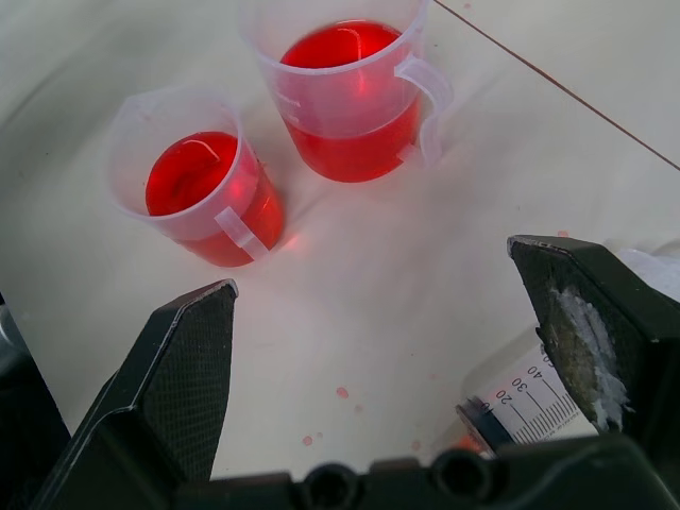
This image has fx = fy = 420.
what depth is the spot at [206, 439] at 0.07 m.
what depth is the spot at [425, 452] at 0.22 m.
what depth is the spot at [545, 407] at 0.22 m.
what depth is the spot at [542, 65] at 0.30 m.
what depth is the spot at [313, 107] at 0.23 m.
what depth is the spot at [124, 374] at 0.06 m.
